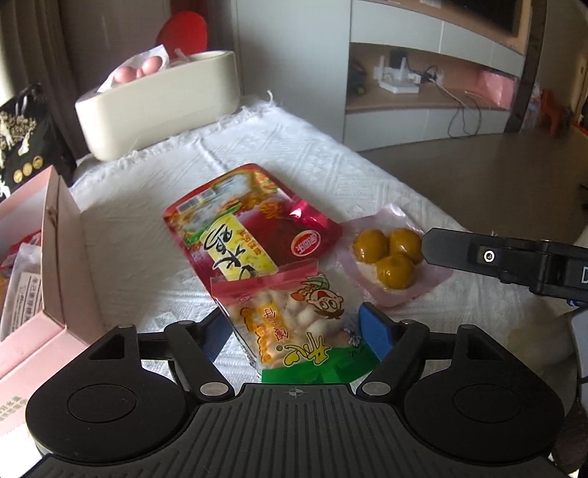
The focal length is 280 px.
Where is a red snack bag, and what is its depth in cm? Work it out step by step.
Location: (239, 226)
Endpoints: (188, 259), (301, 199)
Apparent span = √((301 − 188)² + (259 − 199)²) = 128 px
True span ≈ 9.3 cm
Depth = focal length × true span ÷ apparent span = 280 × 9.3 ÷ 128 = 20.3 cm
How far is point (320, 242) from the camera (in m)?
0.184
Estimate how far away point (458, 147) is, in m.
1.419
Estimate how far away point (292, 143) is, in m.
0.305
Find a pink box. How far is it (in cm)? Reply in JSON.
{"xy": [68, 324], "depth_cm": 10.0}
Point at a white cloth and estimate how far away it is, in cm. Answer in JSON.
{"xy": [146, 282], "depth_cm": 17.7}
